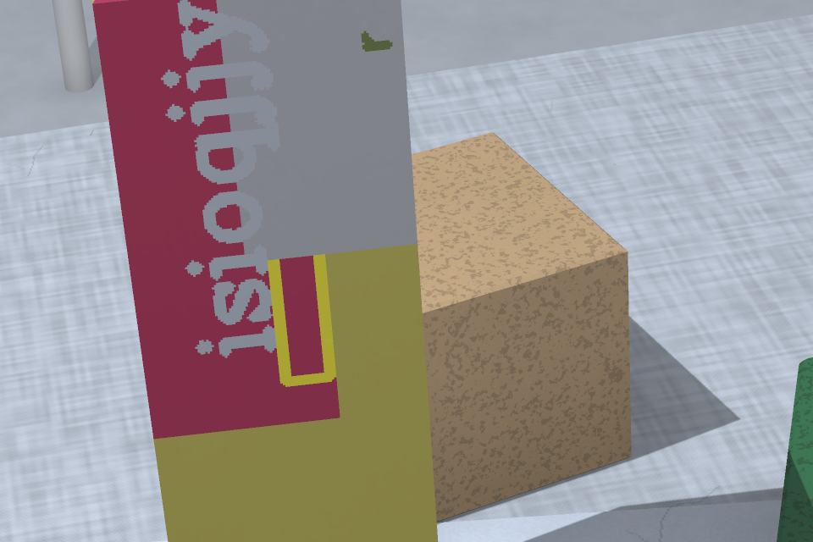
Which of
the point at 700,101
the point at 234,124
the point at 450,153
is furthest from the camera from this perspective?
the point at 700,101

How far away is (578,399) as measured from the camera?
52.0cm

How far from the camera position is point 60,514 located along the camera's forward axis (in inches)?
20.91

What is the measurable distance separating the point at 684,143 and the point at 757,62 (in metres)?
0.054

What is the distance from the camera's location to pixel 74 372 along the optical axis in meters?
0.580

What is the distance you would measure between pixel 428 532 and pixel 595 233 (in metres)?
0.163

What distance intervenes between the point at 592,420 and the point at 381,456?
0.177 m

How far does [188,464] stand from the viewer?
1.151 feet

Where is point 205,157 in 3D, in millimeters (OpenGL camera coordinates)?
(-27, 15, -326)

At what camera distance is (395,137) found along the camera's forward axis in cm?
32.7

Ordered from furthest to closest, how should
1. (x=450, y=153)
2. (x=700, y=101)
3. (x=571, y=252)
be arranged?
(x=700, y=101) → (x=450, y=153) → (x=571, y=252)

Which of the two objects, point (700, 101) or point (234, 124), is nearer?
point (234, 124)

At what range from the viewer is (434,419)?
50.6 centimetres

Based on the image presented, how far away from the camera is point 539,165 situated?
0.654 meters

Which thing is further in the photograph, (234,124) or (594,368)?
(594,368)

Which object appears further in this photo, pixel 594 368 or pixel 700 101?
pixel 700 101

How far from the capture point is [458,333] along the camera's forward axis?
498 mm

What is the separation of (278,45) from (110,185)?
0.347m

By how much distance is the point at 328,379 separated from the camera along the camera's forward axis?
0.346 meters

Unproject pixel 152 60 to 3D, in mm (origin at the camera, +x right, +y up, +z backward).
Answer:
(-33, 28, -318)

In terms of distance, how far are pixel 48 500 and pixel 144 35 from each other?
0.784 ft

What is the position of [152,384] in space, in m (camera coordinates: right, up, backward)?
(-0.036, -0.016, -0.343)

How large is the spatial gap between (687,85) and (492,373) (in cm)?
20.6
